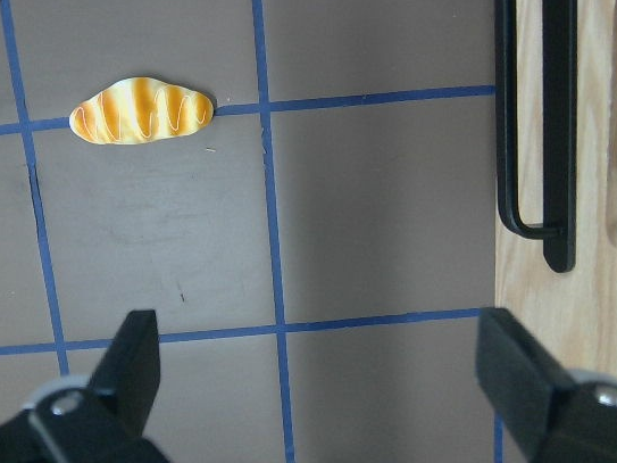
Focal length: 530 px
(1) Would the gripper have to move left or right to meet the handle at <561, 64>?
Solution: Right, I think.
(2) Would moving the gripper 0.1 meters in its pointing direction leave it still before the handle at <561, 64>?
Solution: Yes.
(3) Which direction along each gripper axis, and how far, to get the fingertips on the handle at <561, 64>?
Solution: Move 0.165 meters right, 0.079 meters up and 0.207 meters forward.
